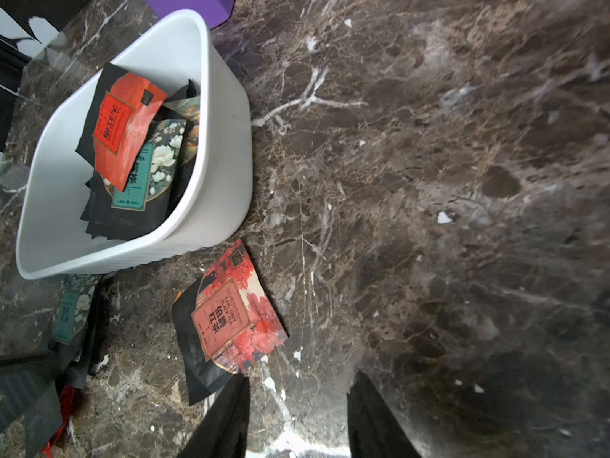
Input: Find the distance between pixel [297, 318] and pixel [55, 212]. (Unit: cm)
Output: It comes to 27.9 centimetres.
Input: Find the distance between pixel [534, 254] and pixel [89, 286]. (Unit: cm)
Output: It comes to 35.7 centimetres.
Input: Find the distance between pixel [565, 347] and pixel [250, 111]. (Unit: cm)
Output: It comes to 24.3 centimetres.
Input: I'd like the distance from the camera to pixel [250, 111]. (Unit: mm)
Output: I'd say 227 millimetres.
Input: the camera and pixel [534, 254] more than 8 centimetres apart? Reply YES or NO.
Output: YES.
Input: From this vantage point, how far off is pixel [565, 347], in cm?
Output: That's 11.4 centimetres.
